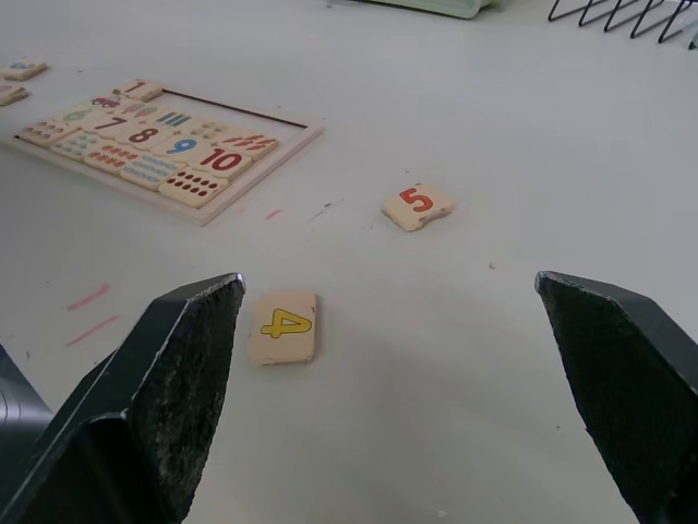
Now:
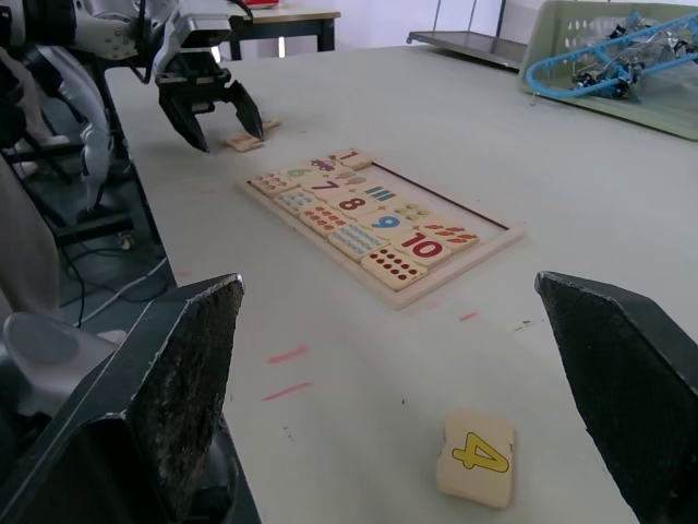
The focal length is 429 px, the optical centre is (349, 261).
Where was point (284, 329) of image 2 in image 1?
[81, 274]
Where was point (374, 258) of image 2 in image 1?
[172, 182]
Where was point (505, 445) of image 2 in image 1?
[308, 310]
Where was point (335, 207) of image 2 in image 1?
[124, 143]
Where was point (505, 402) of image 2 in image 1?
[310, 276]
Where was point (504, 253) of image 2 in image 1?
[303, 150]
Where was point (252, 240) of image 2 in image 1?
[31, 196]
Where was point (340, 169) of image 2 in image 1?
[127, 103]
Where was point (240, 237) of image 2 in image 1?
[15, 196]
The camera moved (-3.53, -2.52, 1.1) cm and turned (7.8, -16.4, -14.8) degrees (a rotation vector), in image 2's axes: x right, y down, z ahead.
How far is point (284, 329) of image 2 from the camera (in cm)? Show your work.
Same point in image 1: (81, 274)
Lens distortion: small
With the camera's turn undone = (81, 274) rotated by (-7.8, 16.4, 14.8) degrees = (225, 281)
Parallax in x = 225 - 284 = -59 px
Pixels from centre = 225 - 349 = -124 px
Depth = (focal length * move right - pixels from centre * move ahead) / parallax = (429 * (-3.53) - (-124) * 1.1) / (-59) = (-1514.37 - (-136.4)) / (-59) = -1377.97 / (-59) = 23.4 cm
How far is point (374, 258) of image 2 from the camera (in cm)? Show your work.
Same point in image 1: (172, 182)
Lens distortion: small
With the camera's turn undone = (172, 182) rotated by (-7.8, 16.4, 14.8) degrees = (321, 220)
Parallax in x = 321 - 374 = -53 px
Pixels from centre = 321 - 349 = -28 px
Depth = (focal length * move right - pixels from centre * move ahead) / parallax = (429 * (-3.53) - (-28) * 1.1) / (-53) = (-1514.37 - (-30.8)) / (-53) = -1483.57 / (-53) = 28.0 cm
